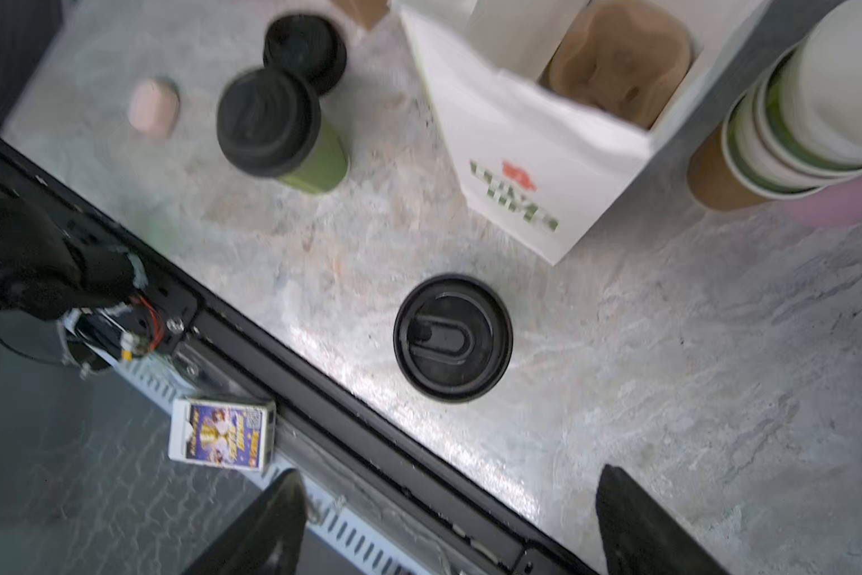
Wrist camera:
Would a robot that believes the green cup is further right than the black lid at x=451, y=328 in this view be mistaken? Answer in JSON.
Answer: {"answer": "yes"}
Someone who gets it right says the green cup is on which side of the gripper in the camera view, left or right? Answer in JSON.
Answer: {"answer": "left"}
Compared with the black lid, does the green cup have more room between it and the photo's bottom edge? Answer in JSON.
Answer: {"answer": "yes"}
